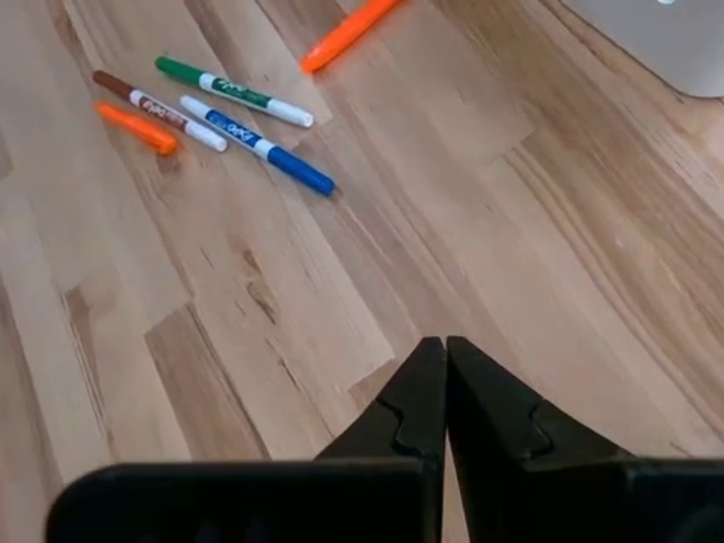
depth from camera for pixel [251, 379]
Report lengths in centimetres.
approx. 27.8 cm

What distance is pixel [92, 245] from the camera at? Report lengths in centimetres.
approx. 34.5 cm

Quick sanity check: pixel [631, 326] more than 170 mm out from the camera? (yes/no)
yes

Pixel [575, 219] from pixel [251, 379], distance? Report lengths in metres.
approx. 0.192 m

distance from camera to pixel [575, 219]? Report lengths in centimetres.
approx. 23.2 cm

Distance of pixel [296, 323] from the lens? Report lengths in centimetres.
approx. 27.5 cm

